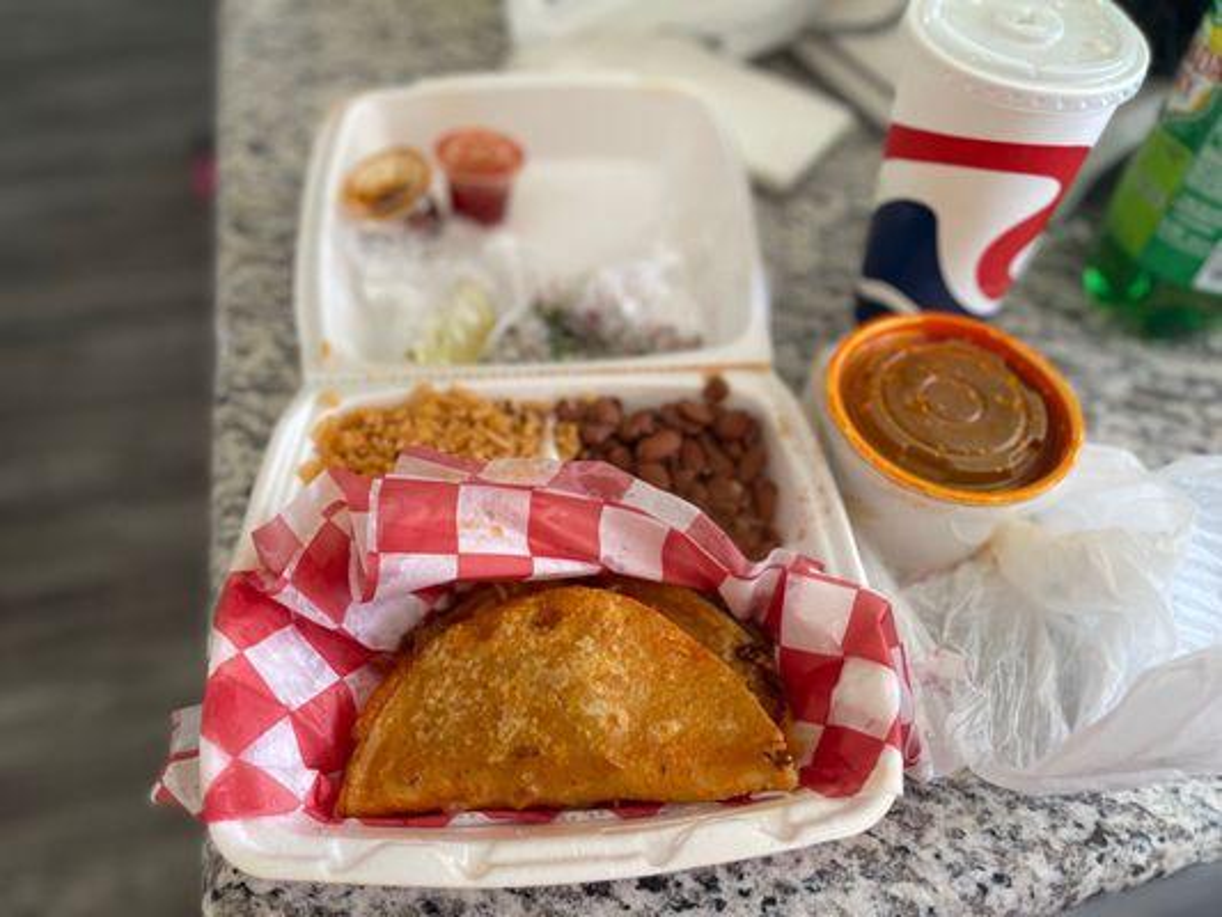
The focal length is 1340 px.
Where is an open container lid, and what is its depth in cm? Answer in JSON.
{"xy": [558, 207], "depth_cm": 64.8}
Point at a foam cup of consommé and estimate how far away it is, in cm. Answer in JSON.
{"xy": [915, 498], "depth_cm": 46.4}
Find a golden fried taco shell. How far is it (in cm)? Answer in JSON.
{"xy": [558, 716], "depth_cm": 42.0}
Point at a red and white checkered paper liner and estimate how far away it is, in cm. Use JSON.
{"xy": [498, 533], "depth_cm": 44.4}
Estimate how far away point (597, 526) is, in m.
0.448
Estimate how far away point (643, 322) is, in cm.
56.9
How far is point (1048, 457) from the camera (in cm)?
47.5
